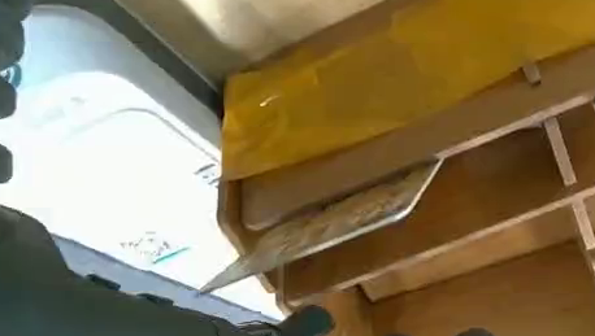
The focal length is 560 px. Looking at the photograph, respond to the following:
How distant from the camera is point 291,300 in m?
0.186

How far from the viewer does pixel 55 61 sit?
0.597 ft

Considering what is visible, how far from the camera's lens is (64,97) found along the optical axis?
19.2 cm

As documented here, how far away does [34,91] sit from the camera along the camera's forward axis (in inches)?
7.42

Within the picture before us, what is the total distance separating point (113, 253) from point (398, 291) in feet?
0.416

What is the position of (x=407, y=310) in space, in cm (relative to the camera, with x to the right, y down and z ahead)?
(4.7, 6.1, 23.6)

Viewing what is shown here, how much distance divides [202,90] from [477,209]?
0.109 meters

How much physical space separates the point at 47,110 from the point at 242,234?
2.98 inches

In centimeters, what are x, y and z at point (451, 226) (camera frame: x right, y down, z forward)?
(4.6, 1.8, 16.3)

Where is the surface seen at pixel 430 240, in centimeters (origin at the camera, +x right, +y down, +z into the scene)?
(4.0, 2.2, 16.5)

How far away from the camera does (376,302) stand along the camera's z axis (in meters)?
0.246

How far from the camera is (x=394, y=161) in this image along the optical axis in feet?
0.513

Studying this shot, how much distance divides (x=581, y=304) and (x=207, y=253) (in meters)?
0.169

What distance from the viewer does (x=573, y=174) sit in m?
0.146

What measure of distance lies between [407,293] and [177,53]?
5.29 inches

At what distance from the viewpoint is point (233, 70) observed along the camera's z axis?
215 mm

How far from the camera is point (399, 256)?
16.9 centimetres
